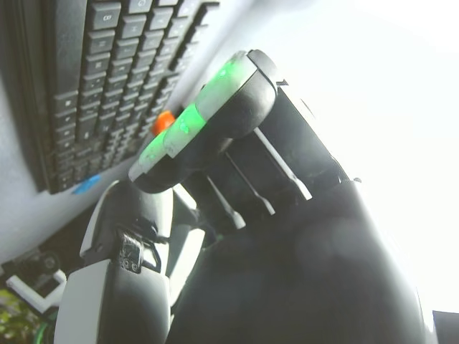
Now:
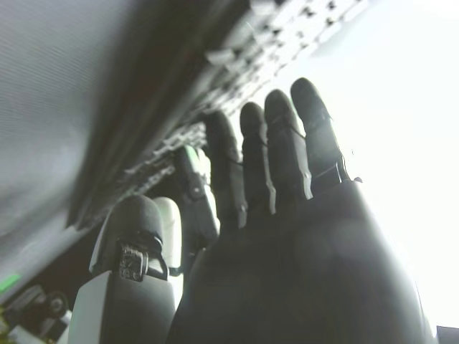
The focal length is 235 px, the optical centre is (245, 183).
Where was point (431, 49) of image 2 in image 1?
out of view
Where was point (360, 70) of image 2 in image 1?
[345, 23]
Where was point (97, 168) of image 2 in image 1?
[25, 95]
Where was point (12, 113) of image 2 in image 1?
out of view
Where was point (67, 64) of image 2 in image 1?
out of view
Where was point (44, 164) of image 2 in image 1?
out of view
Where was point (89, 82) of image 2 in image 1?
out of view
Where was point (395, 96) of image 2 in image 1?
[384, 51]
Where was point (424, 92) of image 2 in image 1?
[416, 44]
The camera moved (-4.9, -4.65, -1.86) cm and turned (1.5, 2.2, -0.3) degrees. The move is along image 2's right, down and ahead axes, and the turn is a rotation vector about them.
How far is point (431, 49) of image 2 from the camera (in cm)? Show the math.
Same point in image 1: out of view, so can't triangulate
Depth ~ 33.6 cm
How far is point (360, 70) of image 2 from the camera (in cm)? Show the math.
Same point in image 1: (345, 23)
Lens distortion: small
Corrected for the turn = (345, 23) rotated by (-1.5, -2.2, 0.3) degrees = (334, 35)
Parallax in y = 35 - 70 = -35 px
Pixels from centre = 35 - 183 = -148 px
Depth = (focal length * move down - pixels from centre * move ahead) / parallax = (235 * (-4.65) - (-148) * (-1.86)) / (-35) = (-1092.75 - 275.28) / (-35) = -1368.03 / (-35) = 39.1 cm
